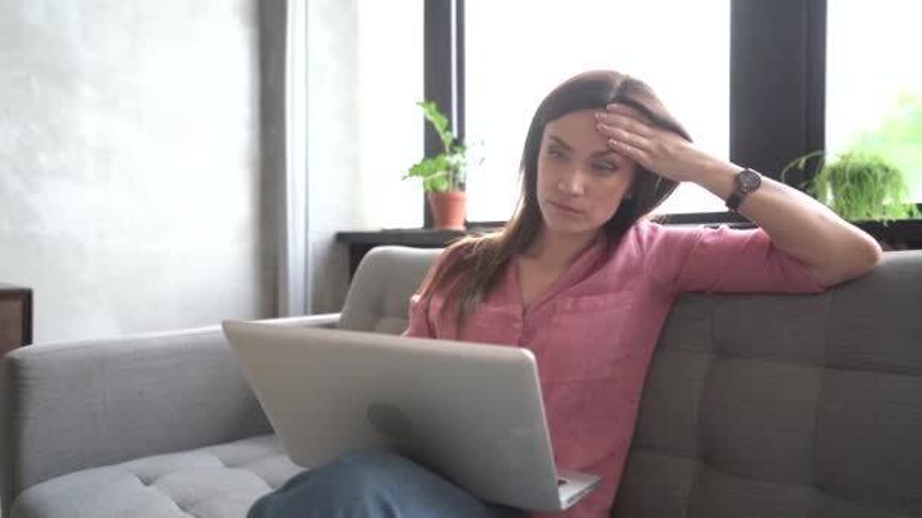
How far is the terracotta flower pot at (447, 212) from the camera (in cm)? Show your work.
Opposite edges: (447, 190), (447, 229)
True size ≈ 13.0 cm
Apparent size = 229 − 190 = 39 px
Focal length ≈ 700 px
Distance from the camera = focal length × true size ÷ apparent size = 700 × 13.0 ÷ 39 = 233.3 cm
